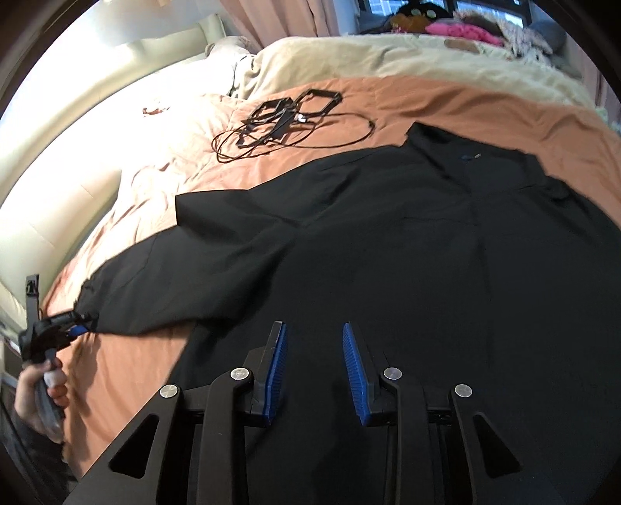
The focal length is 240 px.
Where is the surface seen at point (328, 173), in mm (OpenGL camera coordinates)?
(22, 132, -322)

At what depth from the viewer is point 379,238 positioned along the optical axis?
0.23 metres

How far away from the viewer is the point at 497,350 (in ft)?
0.45

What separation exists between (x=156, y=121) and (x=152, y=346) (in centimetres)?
77.0

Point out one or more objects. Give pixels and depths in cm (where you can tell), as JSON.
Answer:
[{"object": "large black jacket", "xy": [427, 252], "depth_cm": 20.4}, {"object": "orange bed cover", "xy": [465, 101], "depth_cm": 35.0}, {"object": "cream padded headboard", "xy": [78, 136]}, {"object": "beige blanket", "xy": [387, 57]}]

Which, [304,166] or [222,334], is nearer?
[222,334]

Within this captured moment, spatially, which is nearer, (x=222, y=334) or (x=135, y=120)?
(x=222, y=334)

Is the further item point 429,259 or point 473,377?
point 429,259

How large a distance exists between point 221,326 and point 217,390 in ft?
0.49

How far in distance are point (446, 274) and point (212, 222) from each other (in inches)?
10.31

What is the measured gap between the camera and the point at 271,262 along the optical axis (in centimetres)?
22.7

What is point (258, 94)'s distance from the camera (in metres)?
0.65

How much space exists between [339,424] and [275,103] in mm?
692

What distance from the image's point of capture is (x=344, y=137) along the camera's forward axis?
417mm

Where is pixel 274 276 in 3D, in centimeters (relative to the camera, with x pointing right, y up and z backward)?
(-3.6, -0.8, -22.1)

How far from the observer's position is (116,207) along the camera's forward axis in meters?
0.54

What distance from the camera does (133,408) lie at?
0.593 ft

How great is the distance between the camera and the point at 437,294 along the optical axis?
0.18 metres
